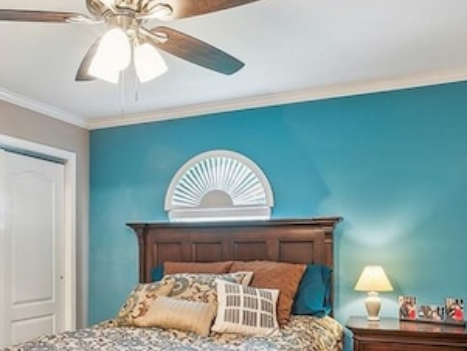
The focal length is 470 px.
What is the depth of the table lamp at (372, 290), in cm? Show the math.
Opposite edges: (360, 274), (379, 318)
True span: about 32.6 cm
Apparent span = sqrt((379 - 360)^2 + (318 - 274)^2) = 48 px
Depth = focal length * true span / apparent span = 470 * 32.6 / 48 = 319.2 cm
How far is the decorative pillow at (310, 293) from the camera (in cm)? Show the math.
Opposite edges: (313, 263), (313, 316)
True span: about 36.9 cm
Apparent span = 316 - 263 = 53 px
Depth = focal length * true span / apparent span = 470 * 36.9 / 53 = 327.2 cm
